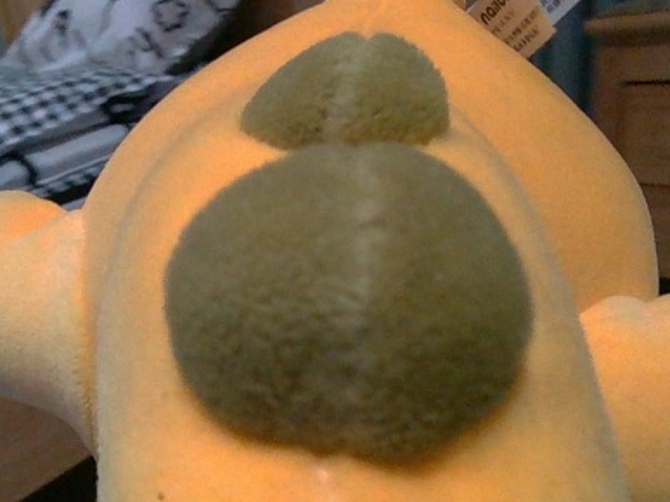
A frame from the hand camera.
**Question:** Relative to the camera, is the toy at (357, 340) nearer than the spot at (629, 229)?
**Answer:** Yes.

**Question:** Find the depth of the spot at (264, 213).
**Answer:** Roughly 6.3 cm.

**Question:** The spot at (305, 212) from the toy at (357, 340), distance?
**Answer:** Roughly 1.2 cm.

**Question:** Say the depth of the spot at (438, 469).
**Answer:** Roughly 6.1 cm.

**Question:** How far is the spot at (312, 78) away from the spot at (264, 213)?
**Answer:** Roughly 1.8 cm.

